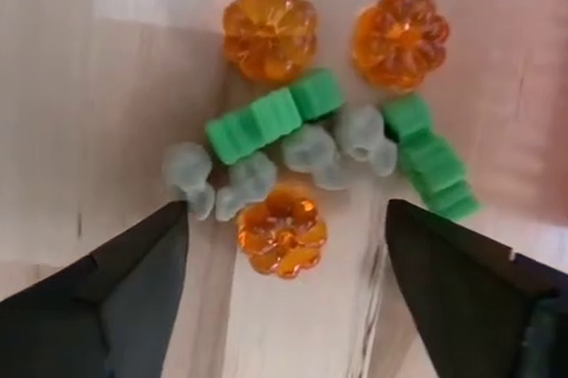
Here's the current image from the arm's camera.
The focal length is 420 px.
> Across, is the orange pumpkin bigger than 4 centimeters? Return a boolean.
False
> distance from camera to the orange pumpkin?
Approximately 11.0 centimeters.
